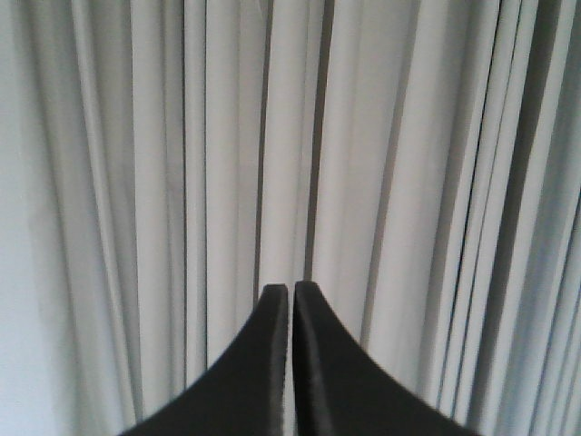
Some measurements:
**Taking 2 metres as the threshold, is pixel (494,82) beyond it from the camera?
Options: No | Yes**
No

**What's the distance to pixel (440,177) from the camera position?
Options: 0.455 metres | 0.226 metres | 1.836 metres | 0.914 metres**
0.914 metres

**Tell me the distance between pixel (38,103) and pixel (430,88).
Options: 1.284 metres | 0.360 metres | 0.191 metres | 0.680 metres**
0.680 metres

